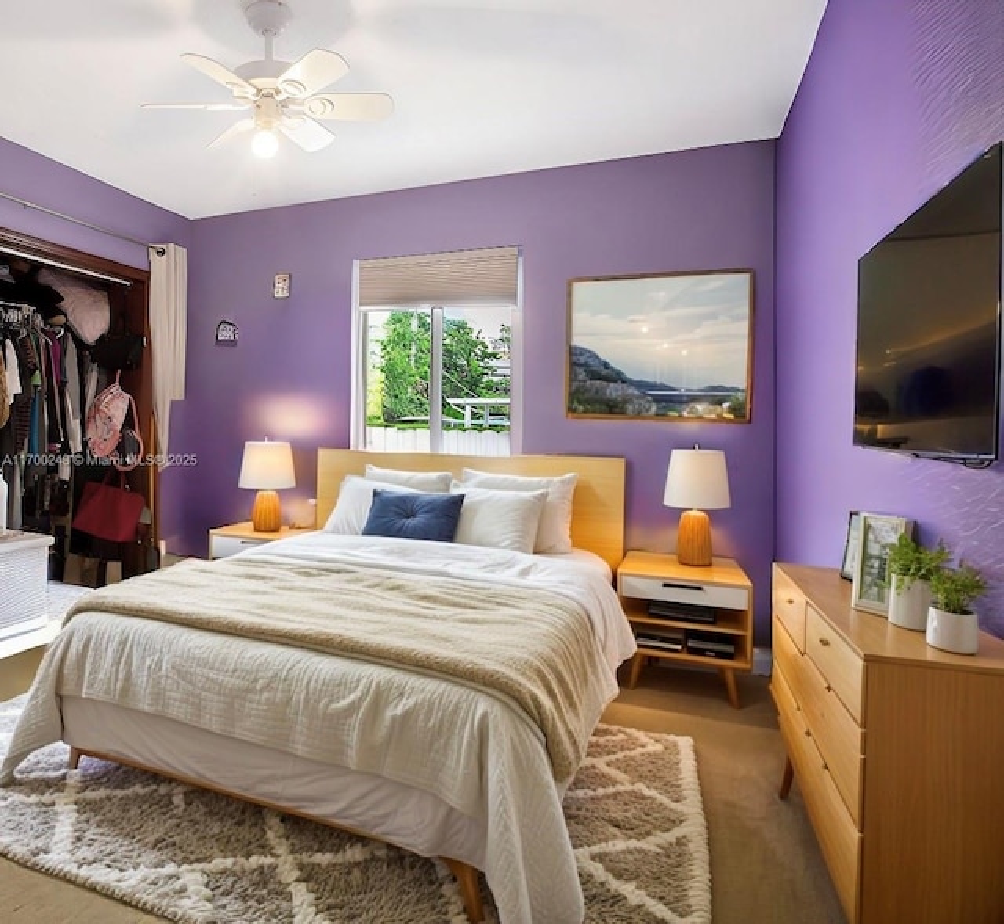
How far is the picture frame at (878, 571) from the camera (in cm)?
145.7
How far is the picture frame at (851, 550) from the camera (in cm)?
173.9
